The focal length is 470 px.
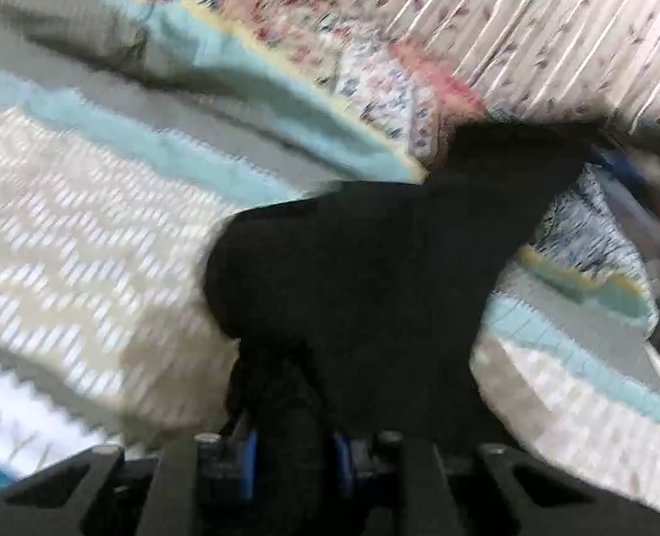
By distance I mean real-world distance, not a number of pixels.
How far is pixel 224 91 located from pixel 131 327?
0.419 meters

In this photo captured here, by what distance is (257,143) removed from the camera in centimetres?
55.2

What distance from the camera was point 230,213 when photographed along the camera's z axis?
40.4 centimetres

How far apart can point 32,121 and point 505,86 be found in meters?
1.338

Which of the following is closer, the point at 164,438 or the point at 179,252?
the point at 164,438

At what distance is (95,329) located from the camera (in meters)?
0.222

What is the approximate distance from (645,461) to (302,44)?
73.0 centimetres

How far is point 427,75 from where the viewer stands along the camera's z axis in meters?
0.783

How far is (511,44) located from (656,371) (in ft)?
3.269

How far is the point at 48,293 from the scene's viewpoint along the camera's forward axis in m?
0.218

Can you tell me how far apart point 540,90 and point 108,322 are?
1.485 m

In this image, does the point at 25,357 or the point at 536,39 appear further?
the point at 536,39

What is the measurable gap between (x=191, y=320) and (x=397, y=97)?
0.511m

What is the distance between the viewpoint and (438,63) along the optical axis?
37.11 inches

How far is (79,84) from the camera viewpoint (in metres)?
0.464

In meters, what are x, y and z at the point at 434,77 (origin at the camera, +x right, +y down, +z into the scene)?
(0.195, -0.352, 0.796)

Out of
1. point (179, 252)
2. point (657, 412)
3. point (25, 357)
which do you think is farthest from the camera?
point (657, 412)

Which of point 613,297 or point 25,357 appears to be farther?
point 613,297

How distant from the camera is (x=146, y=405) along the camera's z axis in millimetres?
205

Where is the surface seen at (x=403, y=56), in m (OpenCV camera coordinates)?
(0.148, -0.417, 0.845)

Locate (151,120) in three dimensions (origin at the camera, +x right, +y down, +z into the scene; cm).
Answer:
(-19.7, -16.9, 48.0)

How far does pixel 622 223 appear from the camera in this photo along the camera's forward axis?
3.954ft

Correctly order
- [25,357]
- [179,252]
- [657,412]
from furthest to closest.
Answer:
[657,412]
[179,252]
[25,357]
